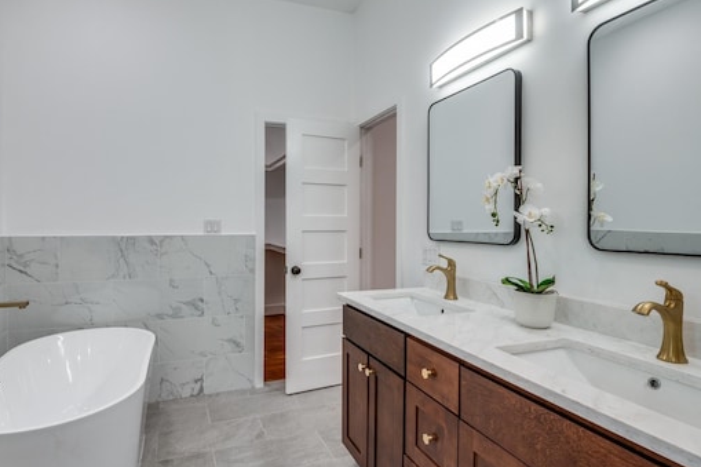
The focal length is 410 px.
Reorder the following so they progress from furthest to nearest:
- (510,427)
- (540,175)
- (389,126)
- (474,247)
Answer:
(389,126), (474,247), (540,175), (510,427)

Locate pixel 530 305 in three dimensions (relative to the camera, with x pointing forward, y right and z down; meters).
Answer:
(1.48, 0.63, 0.25)

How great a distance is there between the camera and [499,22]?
186 centimetres

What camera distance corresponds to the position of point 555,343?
1.36 meters

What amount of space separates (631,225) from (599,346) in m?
0.40

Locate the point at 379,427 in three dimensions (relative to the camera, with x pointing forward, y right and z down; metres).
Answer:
(1.78, 0.12, 0.85)

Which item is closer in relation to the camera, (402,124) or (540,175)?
(540,175)

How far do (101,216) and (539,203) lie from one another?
269cm

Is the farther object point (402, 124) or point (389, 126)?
point (389, 126)

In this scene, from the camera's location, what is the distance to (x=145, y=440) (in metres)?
2.35

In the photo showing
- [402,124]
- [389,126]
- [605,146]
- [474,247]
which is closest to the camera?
[605,146]

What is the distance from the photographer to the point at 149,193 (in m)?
2.85

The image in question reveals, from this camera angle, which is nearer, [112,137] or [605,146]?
[605,146]

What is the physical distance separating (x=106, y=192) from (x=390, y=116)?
2.06 m

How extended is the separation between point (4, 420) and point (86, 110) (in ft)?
6.34

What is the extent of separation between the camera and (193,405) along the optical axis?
282 cm

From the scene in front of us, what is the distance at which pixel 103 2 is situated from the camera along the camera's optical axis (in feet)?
9.05

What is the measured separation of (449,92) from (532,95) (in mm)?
570

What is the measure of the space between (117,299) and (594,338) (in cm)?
280

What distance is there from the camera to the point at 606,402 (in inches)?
34.8

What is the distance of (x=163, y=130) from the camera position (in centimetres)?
289

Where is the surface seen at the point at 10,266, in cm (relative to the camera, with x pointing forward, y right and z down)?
(255, -222, 22)

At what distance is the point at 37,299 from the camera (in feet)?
8.51
